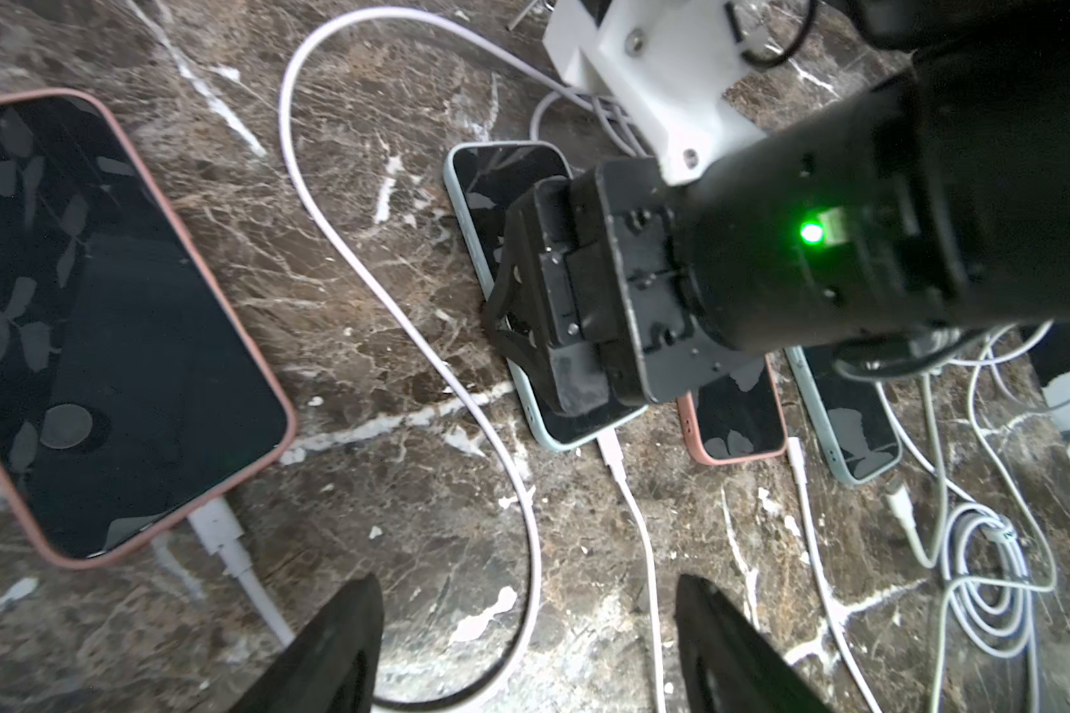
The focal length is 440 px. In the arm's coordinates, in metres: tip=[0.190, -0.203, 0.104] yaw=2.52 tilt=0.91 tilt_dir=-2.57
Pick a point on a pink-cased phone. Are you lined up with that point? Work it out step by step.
Pink-cased phone: at (81, 322)
Going straight down, the gripper lands at: (426, 564)
Offset right in the image ≈ -0.123 m
Offset up in the image ≈ 0.073 m
Image right, in the arm's axes = (cos(yaw), sin(yaw)) = (cos(2.52), sin(2.52)) = (-0.813, 0.582)
Image up, in the arm's axes = (-sin(yaw), cos(yaw)) = (-0.582, -0.813)
Move = offset right · image right + offset up · image up = -0.123 · (-0.813, 0.582) + 0.073 · (-0.582, -0.813) = (0.058, -0.131) m
New position = tip + move = (0.190, -0.203) + (0.058, -0.131) = (0.248, -0.334) m
Distance to move = √(0.058² + (-0.131)²) = 0.143 m
Lined up (within 0.02 m)? 0.143 ≥ 0.02, so no
